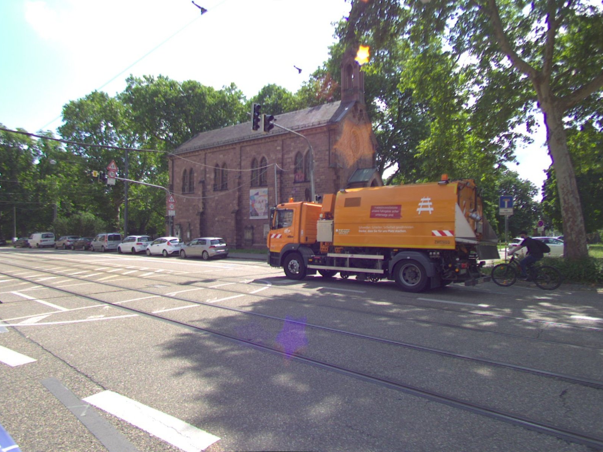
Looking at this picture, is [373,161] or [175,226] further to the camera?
[175,226]

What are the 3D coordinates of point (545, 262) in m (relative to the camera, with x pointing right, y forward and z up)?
(7.37, 11.84, -1.07)

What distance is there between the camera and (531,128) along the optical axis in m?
18.1

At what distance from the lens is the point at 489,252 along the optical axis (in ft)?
36.2

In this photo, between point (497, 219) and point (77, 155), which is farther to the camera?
point (77, 155)

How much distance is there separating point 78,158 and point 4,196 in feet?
62.1

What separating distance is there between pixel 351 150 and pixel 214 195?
524 inches

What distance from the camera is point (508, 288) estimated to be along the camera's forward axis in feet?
35.8

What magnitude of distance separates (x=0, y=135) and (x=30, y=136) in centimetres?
420

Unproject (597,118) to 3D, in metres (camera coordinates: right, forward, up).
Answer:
(12.35, 16.46, 4.36)

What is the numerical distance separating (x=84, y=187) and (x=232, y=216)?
105ft

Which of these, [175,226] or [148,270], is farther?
[175,226]

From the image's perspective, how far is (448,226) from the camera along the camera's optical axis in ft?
32.3

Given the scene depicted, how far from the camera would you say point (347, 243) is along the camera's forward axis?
12.2m

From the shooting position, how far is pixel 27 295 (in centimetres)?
843

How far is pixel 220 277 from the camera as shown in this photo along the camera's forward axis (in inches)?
495

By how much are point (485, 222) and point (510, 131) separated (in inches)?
500

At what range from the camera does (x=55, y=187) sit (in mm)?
53135

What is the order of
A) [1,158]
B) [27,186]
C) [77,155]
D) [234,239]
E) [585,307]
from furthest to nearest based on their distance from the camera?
[27,186], [1,158], [77,155], [234,239], [585,307]

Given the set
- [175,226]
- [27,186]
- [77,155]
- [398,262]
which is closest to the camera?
[398,262]

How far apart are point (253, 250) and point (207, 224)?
8.18m

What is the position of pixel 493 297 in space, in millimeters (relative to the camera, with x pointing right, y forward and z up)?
(4497, 9103, -1617)

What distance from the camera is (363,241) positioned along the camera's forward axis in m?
11.3
